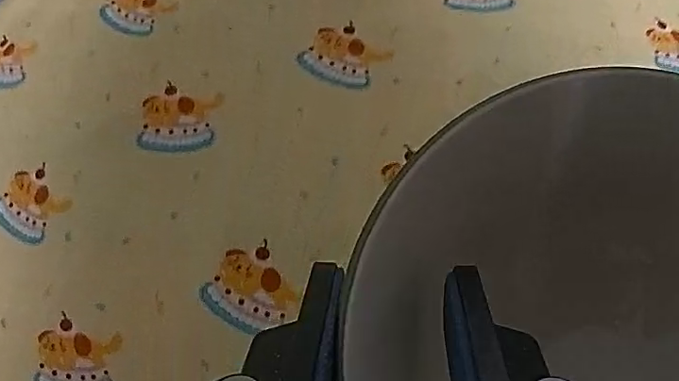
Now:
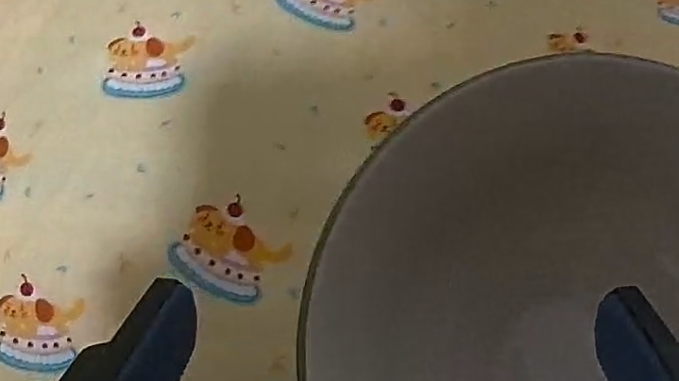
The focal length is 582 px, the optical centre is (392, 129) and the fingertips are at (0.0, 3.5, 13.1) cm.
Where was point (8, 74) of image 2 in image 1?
[47, 127]
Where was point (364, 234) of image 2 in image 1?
[391, 256]
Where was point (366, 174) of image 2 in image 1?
[391, 199]
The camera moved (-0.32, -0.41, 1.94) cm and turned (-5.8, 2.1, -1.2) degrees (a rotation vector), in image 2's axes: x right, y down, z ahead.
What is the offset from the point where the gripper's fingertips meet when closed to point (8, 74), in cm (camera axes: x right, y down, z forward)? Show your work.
In image 1: (47, 127)
Lens distortion: too large to triangulate
Depth by eye ~ 21.8 cm
Right of the camera ~ -17.2 cm
Down from the camera ~ -2.5 cm
From the fingertips = (right, down, depth) - fingertips = (-17.2, -2.5, 21.8) - (0.0, 3.5, 13.1) = (-17.2, -6.0, 8.7) cm
Is that point where the fingertips would close? no
